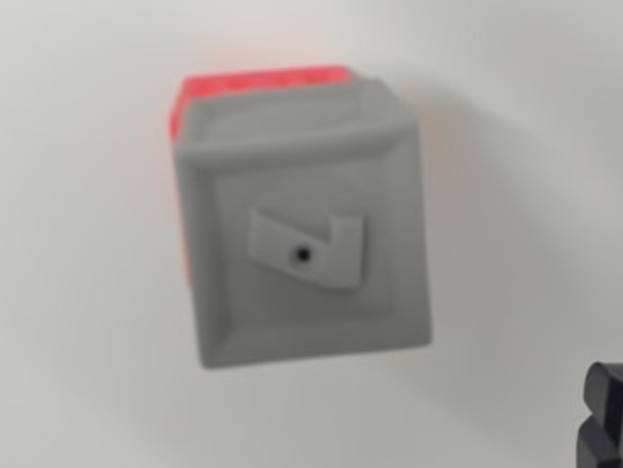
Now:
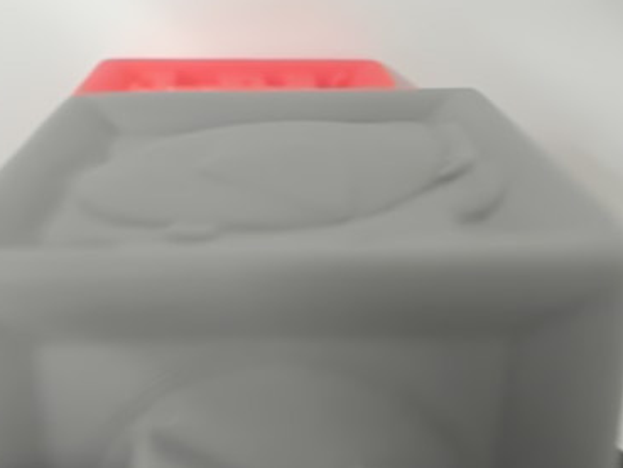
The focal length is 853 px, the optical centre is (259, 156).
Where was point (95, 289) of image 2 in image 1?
[221, 166]
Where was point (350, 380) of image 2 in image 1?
[316, 193]
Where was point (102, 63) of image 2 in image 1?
[186, 79]
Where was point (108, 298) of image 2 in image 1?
[226, 169]
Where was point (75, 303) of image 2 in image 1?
[214, 171]
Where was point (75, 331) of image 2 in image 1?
[215, 182]
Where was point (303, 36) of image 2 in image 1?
[298, 54]
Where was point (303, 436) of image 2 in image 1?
[301, 216]
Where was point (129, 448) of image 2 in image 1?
[237, 226]
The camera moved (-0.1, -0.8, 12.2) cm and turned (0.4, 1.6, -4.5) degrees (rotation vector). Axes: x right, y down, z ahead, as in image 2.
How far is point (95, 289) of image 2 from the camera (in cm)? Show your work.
In image 1: (221, 166)
Lens distortion: small
With the camera's turn undone = (221, 166) rotated by (-0.4, -1.6, 4.5) degrees = (196, 168)
Shift in y = 168 - 289 = -121 px
Pixels from centre = 168 - 156 = 12 px
Depth = (focal length × move down - pixels from centre × move ahead) / shift = (853 × (-0.8) - 12 × 12.2) / (-121) = (-682.4 - 146.4) / (-121) = -828.8 / (-121) = 6.8 cm
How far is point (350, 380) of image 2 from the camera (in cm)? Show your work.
In image 1: (316, 193)
Lens distortion: small
With the camera's turn undone = (316, 193) rotated by (-0.4, -1.6, 4.5) degrees = (289, 202)
Shift in y = 202 - 380 = -178 px
Pixels from centre = 202 - 156 = 46 px
Depth = (focal length × move down - pixels from centre × move ahead) / shift = (853 × (-0.8) - 46 × 12.2) / (-178) = (-682.4 - 561.2) / (-178) = -1243.6 / (-178) = 7.0 cm
